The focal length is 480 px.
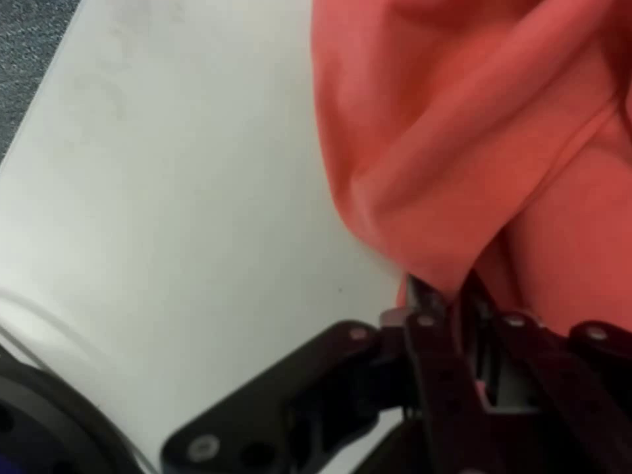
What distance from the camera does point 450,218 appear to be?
0.503 ft

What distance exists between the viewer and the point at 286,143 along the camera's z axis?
0.197 metres

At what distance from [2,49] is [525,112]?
4.011ft

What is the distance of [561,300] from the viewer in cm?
15.9

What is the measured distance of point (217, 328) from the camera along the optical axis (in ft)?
0.728

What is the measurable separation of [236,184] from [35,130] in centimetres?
9.4

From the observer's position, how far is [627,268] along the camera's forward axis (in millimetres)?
153

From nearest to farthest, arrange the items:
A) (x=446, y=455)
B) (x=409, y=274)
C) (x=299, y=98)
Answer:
1. (x=446, y=455)
2. (x=409, y=274)
3. (x=299, y=98)

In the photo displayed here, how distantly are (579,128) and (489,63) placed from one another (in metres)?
0.040

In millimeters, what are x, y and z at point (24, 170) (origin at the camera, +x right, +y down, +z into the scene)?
(-130, -30, 227)

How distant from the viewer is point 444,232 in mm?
154

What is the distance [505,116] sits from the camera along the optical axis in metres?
0.140

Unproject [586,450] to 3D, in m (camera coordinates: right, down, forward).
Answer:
(0.042, 0.034, 0.073)

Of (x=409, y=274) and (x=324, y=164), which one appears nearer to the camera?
(x=409, y=274)

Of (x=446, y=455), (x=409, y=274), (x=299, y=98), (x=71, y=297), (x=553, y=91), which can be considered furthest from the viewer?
(x=71, y=297)

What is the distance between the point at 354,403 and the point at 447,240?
0.062m

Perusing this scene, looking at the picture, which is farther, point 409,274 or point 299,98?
point 299,98

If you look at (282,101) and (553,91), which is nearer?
(553,91)

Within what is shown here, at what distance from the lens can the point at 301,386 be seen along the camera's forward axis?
0.101 m

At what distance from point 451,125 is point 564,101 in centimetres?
3.7

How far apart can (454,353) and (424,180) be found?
0.205 ft

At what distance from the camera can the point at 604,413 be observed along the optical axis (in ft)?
0.271

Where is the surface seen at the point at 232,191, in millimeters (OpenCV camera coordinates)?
(-35, -19, 207)
